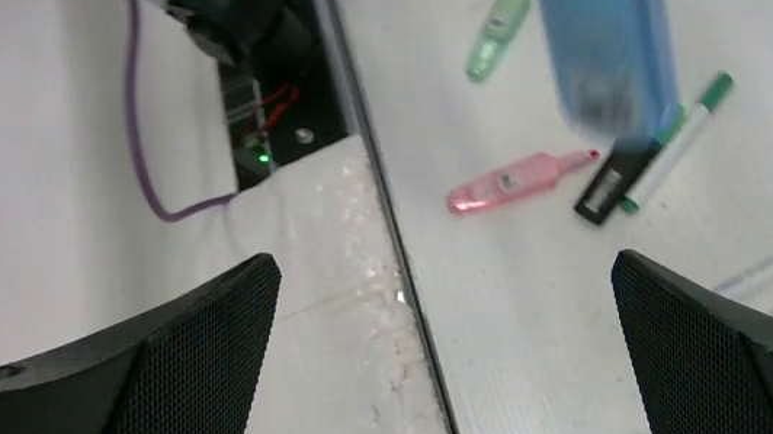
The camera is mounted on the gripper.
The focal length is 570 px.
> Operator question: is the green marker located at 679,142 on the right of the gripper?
Yes.
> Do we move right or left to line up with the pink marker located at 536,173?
Right.
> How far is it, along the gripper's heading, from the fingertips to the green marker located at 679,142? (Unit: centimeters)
About 19.8 cm.
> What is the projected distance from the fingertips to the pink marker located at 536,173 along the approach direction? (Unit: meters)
About 0.193 m.
